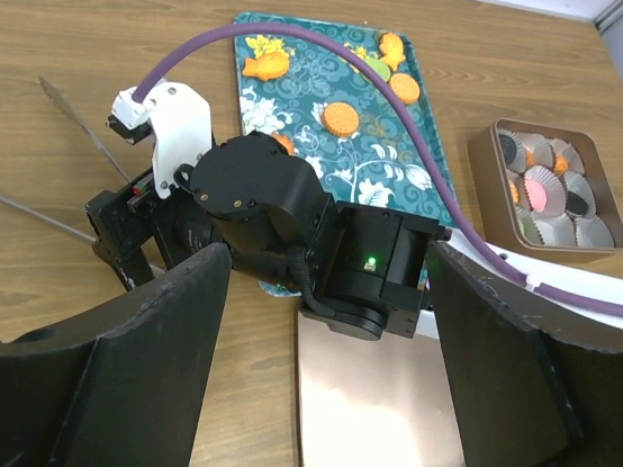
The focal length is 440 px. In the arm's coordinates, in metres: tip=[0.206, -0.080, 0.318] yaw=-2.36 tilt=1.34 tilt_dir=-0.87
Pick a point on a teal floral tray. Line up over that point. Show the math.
Teal floral tray: at (375, 168)
Going straight down, the gripper lands at: (229, 353)
Offset right in the picture ≈ 0.158 m
Offset up in the picture ≈ 0.224 m
Picture right, in the arm's axes = (cos(yaw), sin(yaw)) = (cos(-2.36), sin(-2.36)) = (-0.710, -0.704)
Picture up, in the arm's axes = (-sin(yaw), cos(yaw)) = (0.704, -0.710)
Move = offset right × picture right + offset up × picture up = 0.158 × (-0.710, -0.704) + 0.224 × (0.704, -0.710) = (0.046, -0.270) m
Target = tip + move = (0.206, -0.080) + (0.046, -0.270) = (0.252, -0.350) m
Distance to move = √(0.046² + (-0.270)²) = 0.274 m
Lined up before moving (within 0.02 m)? 0.274 ≥ 0.02, so no
